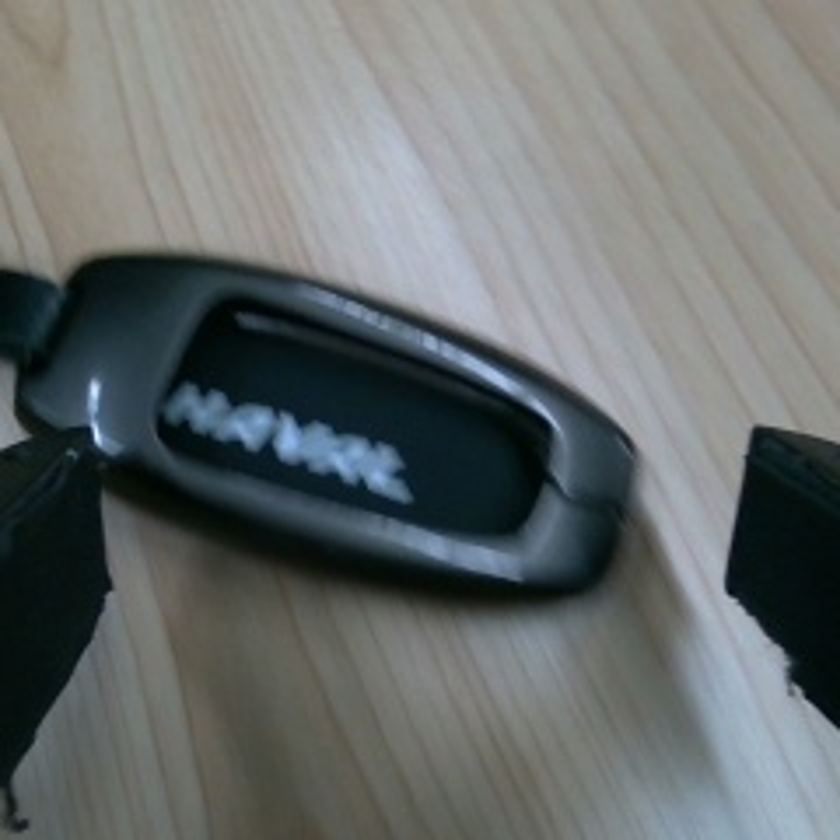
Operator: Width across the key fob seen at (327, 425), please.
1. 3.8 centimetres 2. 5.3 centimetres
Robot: 1
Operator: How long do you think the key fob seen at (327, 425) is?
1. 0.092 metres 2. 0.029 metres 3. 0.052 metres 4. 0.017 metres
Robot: 1
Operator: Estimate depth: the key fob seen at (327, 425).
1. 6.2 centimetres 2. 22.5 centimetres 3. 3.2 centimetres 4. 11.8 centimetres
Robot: 4
